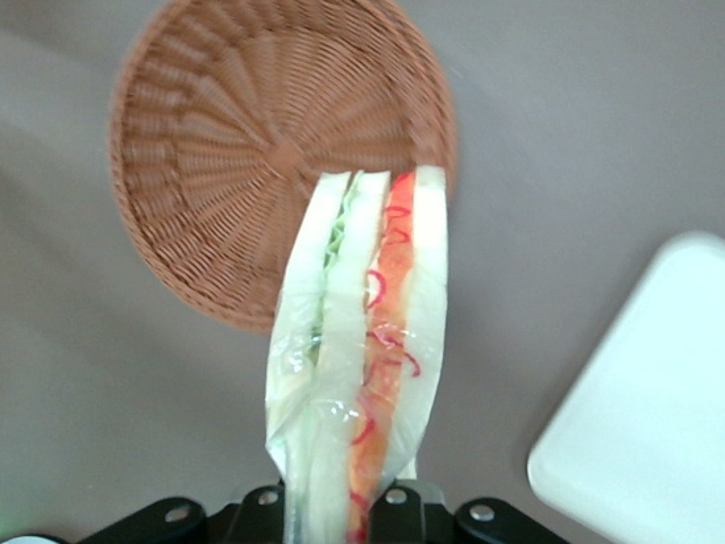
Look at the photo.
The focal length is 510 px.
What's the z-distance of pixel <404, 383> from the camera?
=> 4.8 inches.
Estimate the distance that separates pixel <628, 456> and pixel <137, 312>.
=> 18.9 inches.
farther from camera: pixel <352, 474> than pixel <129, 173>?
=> No.
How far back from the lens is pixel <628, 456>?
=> 17.1 inches.
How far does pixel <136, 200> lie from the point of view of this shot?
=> 17.9 inches.
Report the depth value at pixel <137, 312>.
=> 20.2 inches.
